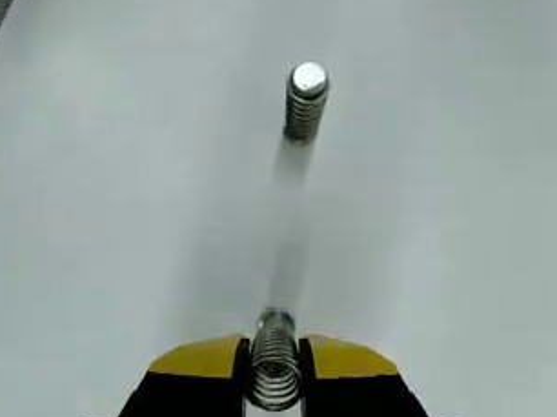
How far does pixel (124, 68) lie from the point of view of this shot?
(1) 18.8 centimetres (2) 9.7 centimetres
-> (1)
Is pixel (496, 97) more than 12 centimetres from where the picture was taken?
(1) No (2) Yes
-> (2)
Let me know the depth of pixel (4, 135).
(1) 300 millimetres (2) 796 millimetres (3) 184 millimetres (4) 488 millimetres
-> (3)
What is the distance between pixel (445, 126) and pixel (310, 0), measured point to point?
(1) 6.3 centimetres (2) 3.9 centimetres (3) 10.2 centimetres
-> (3)
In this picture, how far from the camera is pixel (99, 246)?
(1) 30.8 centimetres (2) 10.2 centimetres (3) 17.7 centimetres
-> (3)
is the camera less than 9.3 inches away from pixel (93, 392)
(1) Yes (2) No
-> (1)
